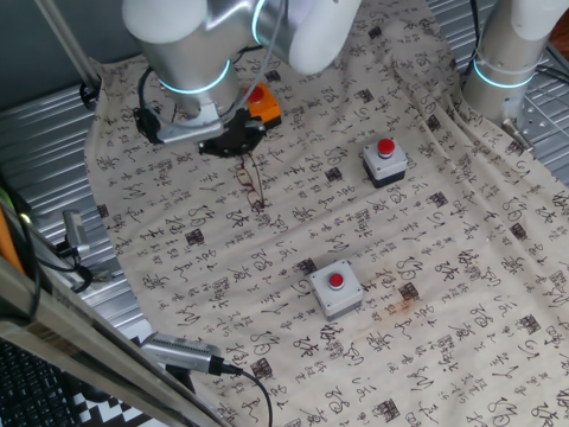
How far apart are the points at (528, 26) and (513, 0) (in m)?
0.063
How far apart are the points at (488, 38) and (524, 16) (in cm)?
10.9
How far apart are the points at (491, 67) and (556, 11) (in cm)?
16.5
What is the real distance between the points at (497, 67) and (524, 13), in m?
0.146
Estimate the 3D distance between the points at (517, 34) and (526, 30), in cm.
1.9
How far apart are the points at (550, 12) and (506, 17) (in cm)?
7.2
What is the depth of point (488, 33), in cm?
101.2
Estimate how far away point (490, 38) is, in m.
1.013
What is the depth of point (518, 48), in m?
0.988
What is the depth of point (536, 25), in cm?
93.9
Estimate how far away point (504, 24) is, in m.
0.963
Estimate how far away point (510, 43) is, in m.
0.984
